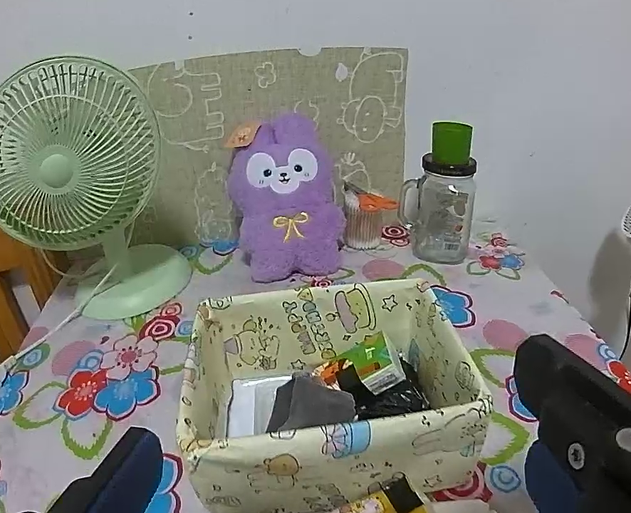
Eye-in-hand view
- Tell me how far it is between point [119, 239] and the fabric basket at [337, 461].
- The distance is about 42.9 centimeters.
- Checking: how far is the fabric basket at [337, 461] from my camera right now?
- Approximately 23.9 centimeters.
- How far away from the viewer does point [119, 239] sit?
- Somewhere near 53.7 centimeters.
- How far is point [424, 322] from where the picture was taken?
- 35.8 centimeters.
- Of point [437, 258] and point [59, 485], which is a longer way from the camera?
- Looks like point [437, 258].
